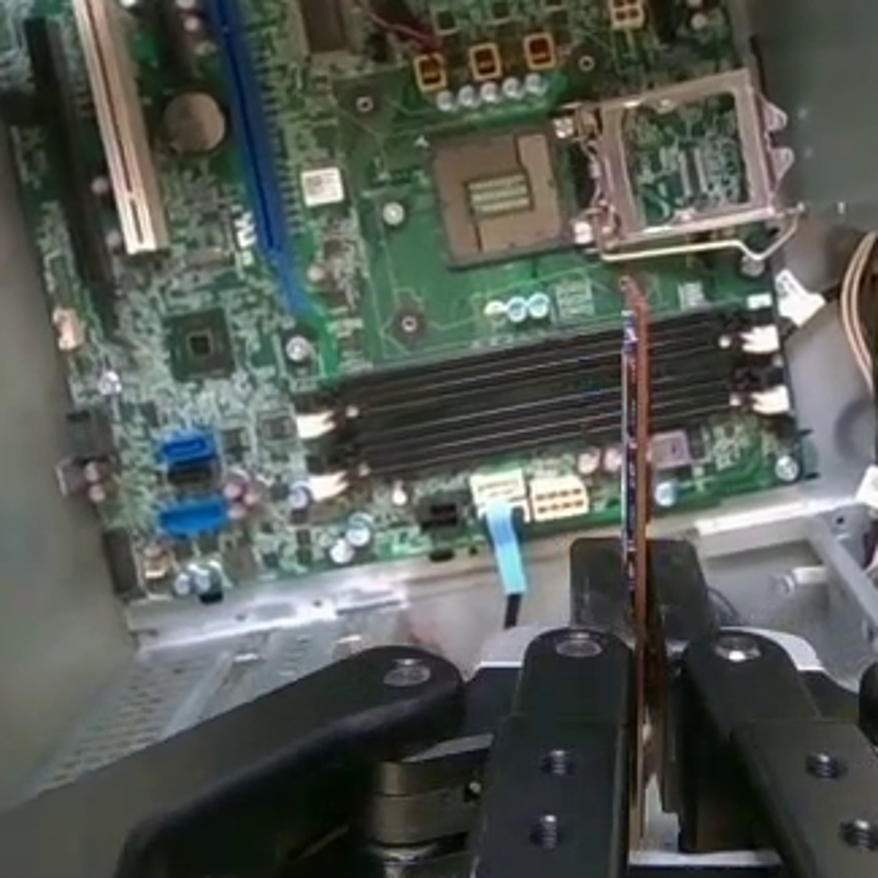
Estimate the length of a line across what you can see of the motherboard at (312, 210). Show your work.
Physical size ≈ 24.6 cm
Opposite edges: (41, 258), (775, 130)
Size in the image = √((775 − 41)² + (258 − 130)²) = 745 px
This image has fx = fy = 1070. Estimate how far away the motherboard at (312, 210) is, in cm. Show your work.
Depth = focal length × physical size / size in the image = 1070 × 24.6 / 745 = 35.3 cm
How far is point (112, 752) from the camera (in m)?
0.309
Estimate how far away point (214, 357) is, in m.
0.362
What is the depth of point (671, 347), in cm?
35.9
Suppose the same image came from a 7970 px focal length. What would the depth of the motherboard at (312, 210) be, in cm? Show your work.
Depth = focal length × physical size / size in the image = 7970 × 24.6 / 745 = 263.2 cm
